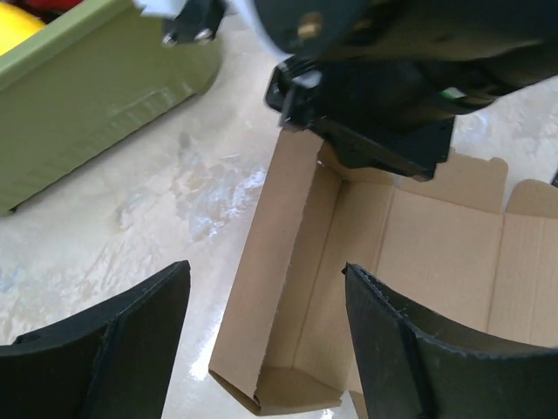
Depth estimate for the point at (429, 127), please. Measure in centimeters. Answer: 17.4 centimeters.
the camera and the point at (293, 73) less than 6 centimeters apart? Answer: Nope.
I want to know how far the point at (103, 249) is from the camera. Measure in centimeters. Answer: 34.7 centimeters.
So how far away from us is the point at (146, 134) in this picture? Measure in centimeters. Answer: 36.0 centimeters.
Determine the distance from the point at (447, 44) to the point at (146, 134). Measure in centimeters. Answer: 34.7 centimeters.
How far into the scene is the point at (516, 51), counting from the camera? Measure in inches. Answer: 3.8 inches.
